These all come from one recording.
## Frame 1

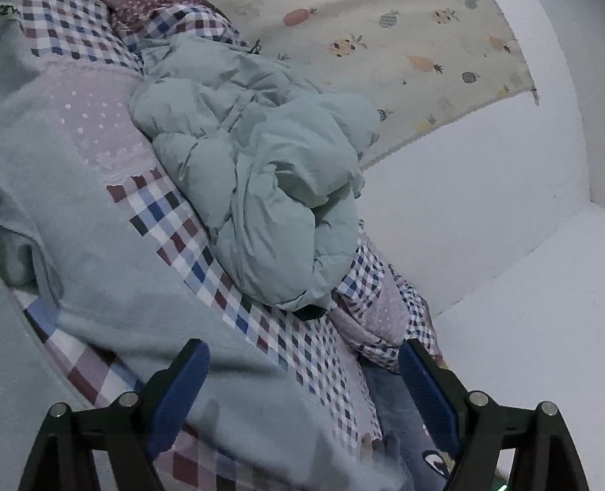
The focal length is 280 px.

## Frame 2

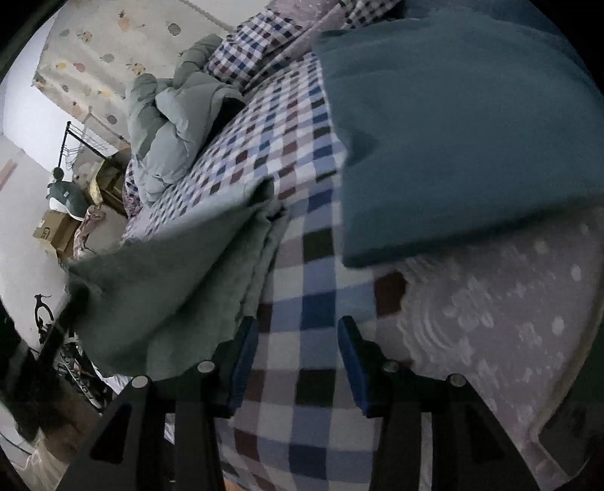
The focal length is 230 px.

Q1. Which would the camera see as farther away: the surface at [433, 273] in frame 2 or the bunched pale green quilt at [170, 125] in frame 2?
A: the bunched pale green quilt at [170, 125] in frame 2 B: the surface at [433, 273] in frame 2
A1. A

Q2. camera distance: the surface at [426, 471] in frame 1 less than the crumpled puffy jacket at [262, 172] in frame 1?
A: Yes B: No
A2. B

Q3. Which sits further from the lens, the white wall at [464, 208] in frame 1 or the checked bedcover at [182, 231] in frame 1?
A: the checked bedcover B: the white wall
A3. B

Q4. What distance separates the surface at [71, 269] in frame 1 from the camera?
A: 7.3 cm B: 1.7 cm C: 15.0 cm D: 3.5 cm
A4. C

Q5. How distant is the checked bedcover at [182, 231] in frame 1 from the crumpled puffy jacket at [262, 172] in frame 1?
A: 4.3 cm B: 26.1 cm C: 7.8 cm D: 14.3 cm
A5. D

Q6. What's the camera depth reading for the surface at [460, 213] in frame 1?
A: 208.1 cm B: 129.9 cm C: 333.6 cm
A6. B

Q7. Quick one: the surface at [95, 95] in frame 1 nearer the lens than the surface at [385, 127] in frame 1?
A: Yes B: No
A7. A

